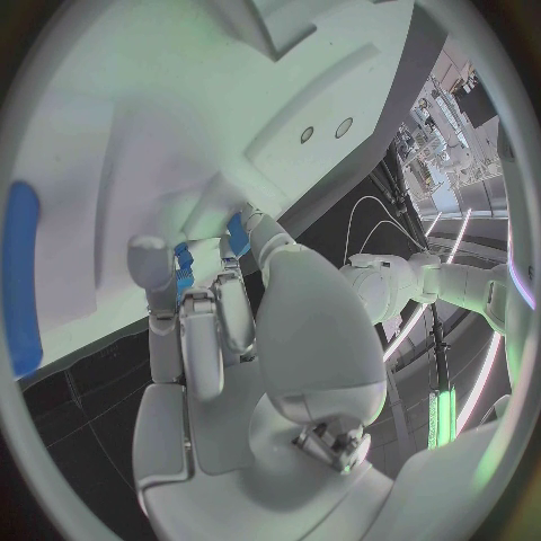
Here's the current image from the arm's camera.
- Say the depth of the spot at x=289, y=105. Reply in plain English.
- Looking through the camera, the spot at x=289, y=105 is about 7.0 centimetres away.
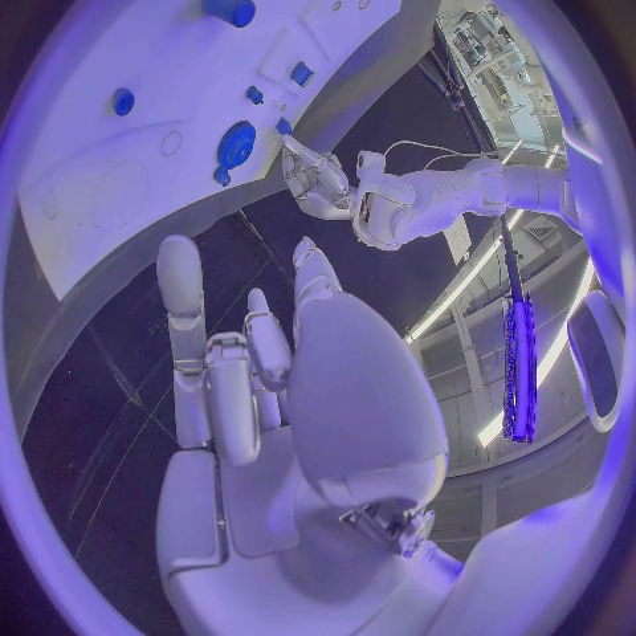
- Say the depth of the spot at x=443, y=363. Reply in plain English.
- Looking through the camera, the spot at x=443, y=363 is about 239.1 centimetres away.
